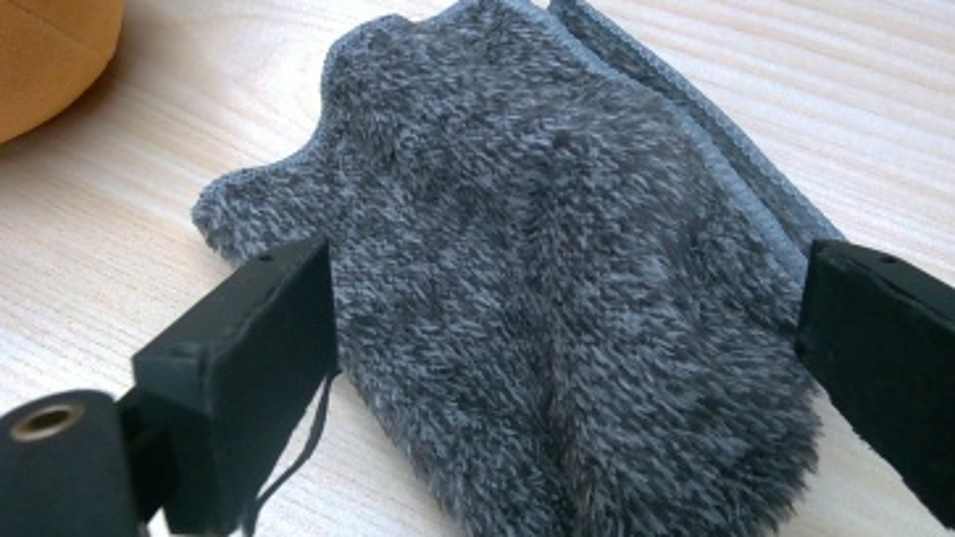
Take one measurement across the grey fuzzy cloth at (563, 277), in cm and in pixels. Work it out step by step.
True size ≈ 12.2 cm
Opposite edges: (395, 441), (728, 119)
Size in the image = √((728 - 395)² + (441 - 119)²) = 463 px
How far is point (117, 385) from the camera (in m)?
0.152
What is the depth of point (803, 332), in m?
0.096
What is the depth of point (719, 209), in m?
0.127
